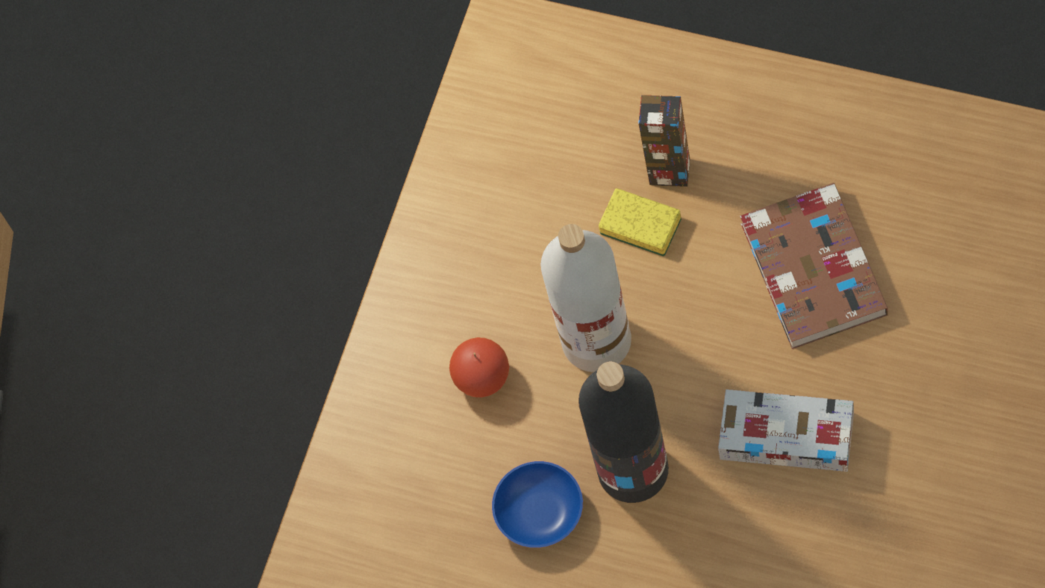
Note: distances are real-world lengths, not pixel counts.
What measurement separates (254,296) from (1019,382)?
1398 millimetres

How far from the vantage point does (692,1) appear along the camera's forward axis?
4.66 metres

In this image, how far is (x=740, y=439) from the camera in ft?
11.70

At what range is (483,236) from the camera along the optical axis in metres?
3.76

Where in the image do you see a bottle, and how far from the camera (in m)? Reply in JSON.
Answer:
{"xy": [586, 298], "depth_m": 3.465}

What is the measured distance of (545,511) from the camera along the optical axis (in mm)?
3598

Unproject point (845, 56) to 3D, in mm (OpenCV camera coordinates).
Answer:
(505, -372, 4588)

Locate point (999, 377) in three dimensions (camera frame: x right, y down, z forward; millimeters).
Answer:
(586, 103, 3603)

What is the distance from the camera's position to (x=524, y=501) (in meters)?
3.61

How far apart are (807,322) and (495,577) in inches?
19.63

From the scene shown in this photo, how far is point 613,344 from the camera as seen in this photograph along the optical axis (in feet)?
11.85

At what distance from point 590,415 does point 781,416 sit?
1.001 feet

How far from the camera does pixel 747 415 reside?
3.58 metres

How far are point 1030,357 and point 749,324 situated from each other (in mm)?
348

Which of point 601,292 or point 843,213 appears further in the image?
point 843,213

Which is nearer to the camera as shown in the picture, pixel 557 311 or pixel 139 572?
pixel 557 311

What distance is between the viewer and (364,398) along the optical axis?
12.113 feet

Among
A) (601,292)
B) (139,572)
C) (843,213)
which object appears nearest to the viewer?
(601,292)
